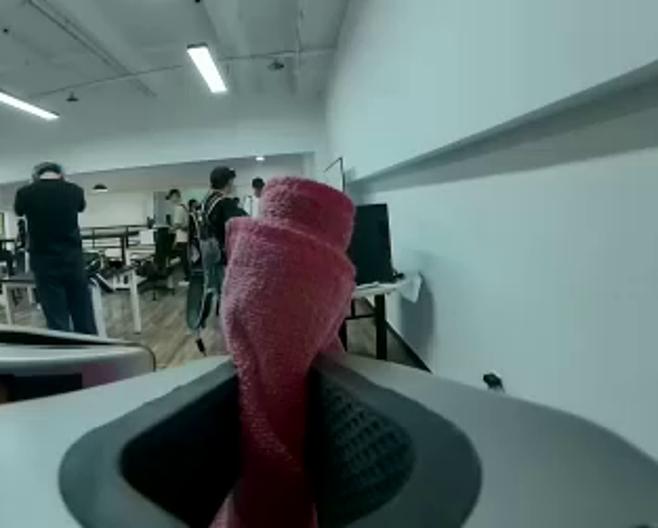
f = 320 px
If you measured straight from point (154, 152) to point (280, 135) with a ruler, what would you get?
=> 217 cm
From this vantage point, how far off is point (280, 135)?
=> 488 cm
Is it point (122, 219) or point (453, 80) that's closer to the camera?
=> point (453, 80)
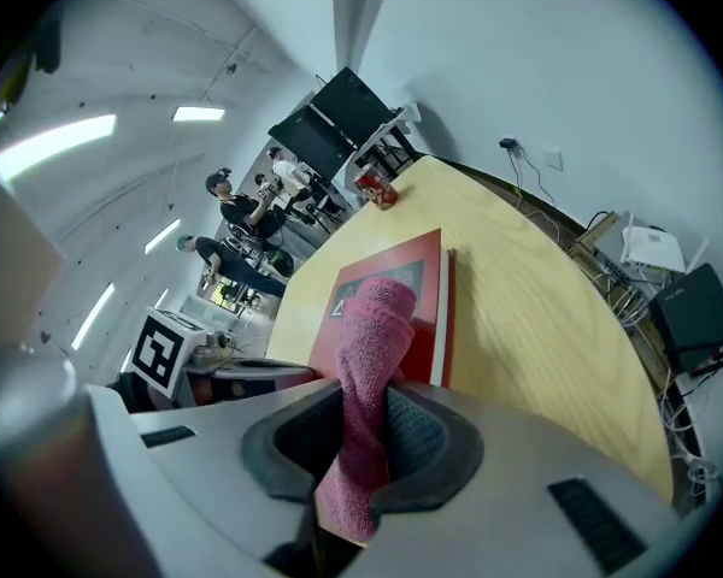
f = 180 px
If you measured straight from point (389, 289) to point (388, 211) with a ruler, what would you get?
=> 29 cm
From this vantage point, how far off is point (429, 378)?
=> 11 cm
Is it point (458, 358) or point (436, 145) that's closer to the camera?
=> point (458, 358)
